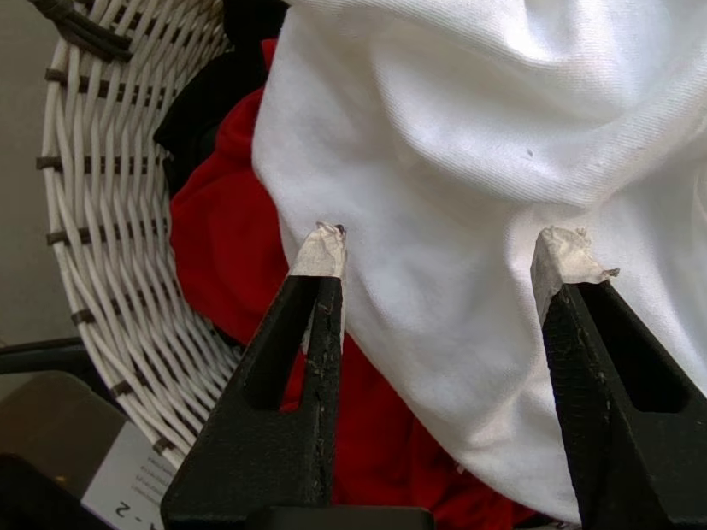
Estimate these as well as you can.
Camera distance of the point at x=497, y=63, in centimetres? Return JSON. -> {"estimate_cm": 12.7}
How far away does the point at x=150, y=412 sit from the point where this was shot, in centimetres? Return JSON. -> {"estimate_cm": 30.3}
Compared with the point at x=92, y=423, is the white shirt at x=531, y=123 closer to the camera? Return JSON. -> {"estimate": true}
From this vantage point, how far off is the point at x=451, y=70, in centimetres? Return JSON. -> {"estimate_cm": 13.2}
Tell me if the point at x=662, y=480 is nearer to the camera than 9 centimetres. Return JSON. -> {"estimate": true}
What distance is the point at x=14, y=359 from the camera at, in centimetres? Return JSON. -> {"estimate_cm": 44.0}
